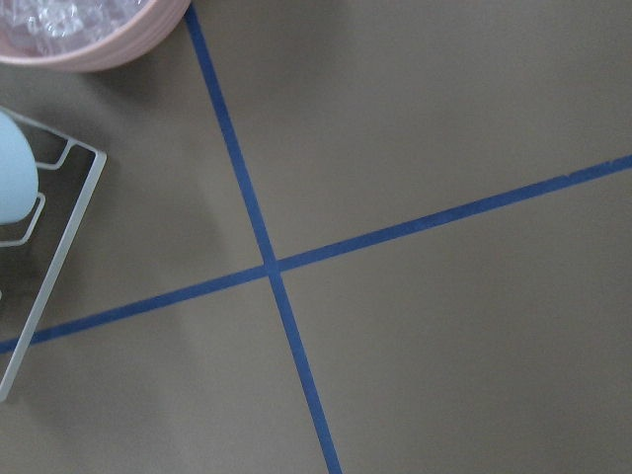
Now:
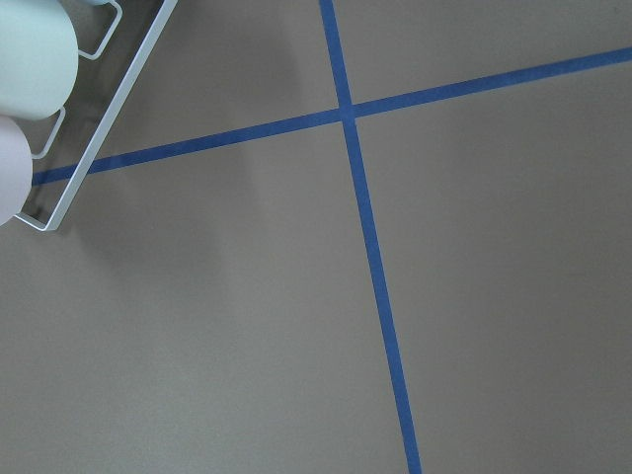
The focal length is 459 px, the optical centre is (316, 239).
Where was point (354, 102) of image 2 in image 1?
[277, 257]
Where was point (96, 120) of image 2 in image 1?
[33, 295]
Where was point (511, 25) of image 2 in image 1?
[418, 173]
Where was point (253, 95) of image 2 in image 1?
[181, 258]
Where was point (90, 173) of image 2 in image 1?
[32, 344]
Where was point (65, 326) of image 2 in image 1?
out of view
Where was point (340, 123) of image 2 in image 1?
[266, 278]
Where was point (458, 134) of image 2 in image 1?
[379, 280]
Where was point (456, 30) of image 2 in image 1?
[367, 182]
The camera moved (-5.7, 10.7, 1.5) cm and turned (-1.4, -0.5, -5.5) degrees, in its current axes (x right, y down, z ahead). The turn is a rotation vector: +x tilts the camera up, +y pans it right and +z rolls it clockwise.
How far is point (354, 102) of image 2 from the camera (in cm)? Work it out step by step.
Same point in image 1: (277, 257)
Lens distortion: small
With the camera's turn undone = (277, 257) rotated by (1.4, 0.5, 5.5) degrees = (280, 242)
Parallax in y = 242 - 102 = 140 px
Pixels from centre = 242 - 239 = 3 px
Depth = (focal length · move down - pixels from centre · move ahead) / parallax = (459 · 10.7 - 3 · 1.5) / 140 = (4911.3 - 4.5) / 140 = 4906.8 / 140 = 35.0 cm
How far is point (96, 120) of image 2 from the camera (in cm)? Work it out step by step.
Same point in image 1: (33, 295)
Lens distortion: small
With the camera's turn undone = (33, 295) rotated by (1.4, 0.5, 5.5) degrees = (36, 256)
Parallax in y = 256 - 120 = 136 px
Pixels from centre = 256 - 239 = 17 px
Depth = (focal length · move down - pixels from centre · move ahead) / parallax = (459 · 10.7 - 17 · 1.5) / 136 = (4911.3 - 25.5) / 136 = 4885.8 / 136 = 35.9 cm
